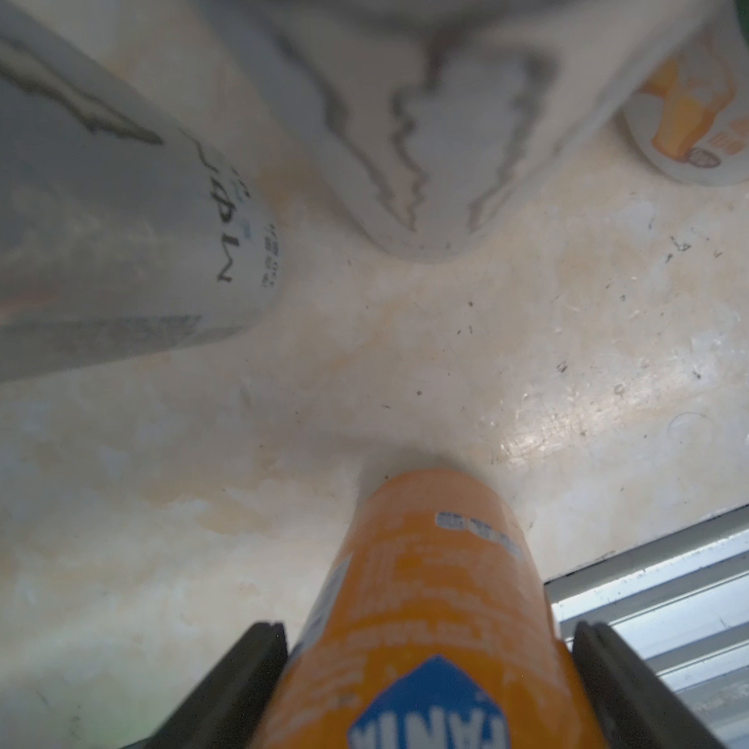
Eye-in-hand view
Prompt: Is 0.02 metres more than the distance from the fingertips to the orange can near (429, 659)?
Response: No.

